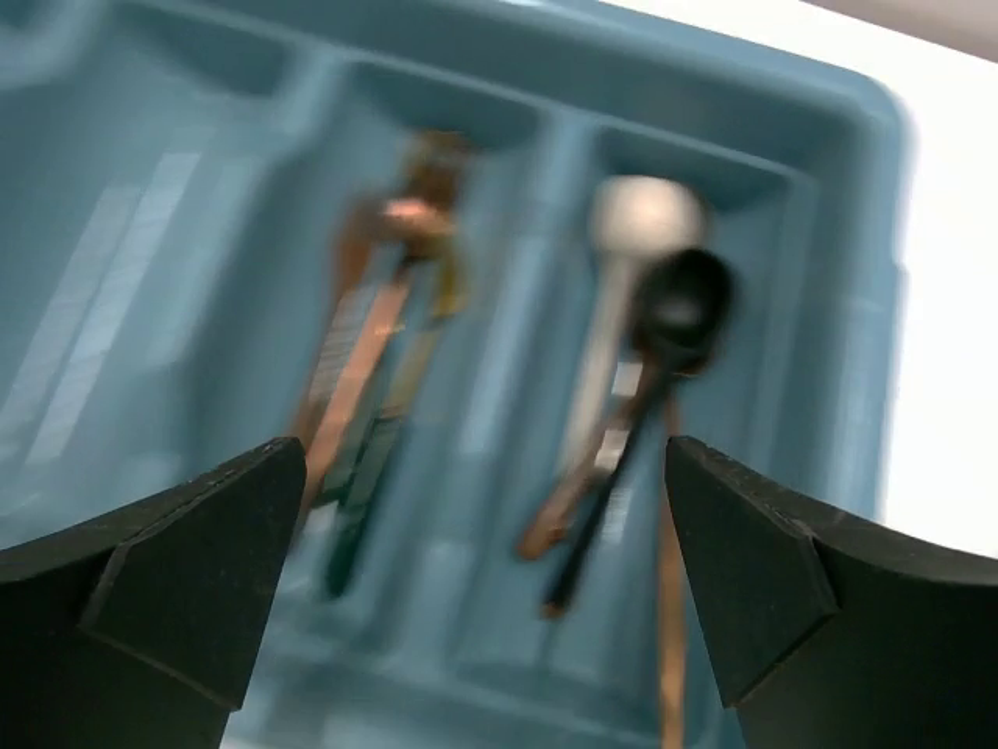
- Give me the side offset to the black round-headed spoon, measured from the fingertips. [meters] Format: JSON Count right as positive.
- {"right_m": 0.09}
